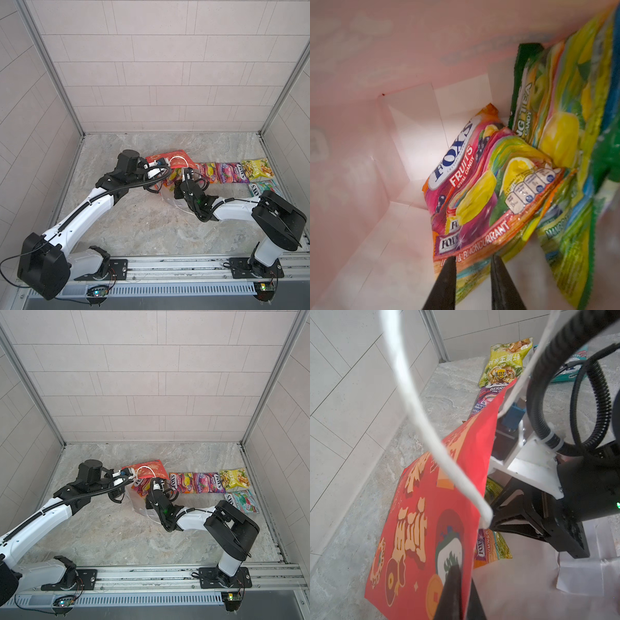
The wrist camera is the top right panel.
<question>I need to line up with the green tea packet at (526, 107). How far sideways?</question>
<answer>From here, 49 mm to the right.</answer>
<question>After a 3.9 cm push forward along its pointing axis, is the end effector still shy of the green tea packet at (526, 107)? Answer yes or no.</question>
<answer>Yes</answer>
